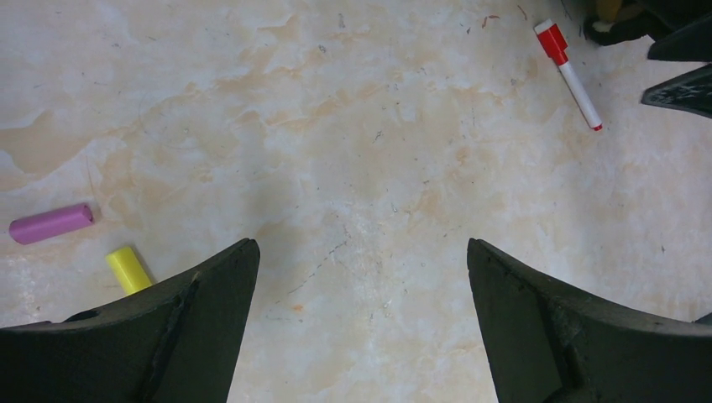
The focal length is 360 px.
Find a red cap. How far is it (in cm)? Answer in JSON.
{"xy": [547, 31], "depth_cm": 30.8}
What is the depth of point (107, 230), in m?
0.191
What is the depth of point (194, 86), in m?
0.210
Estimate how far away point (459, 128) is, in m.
0.280
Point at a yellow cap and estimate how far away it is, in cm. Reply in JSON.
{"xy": [129, 273], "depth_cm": 18.6}
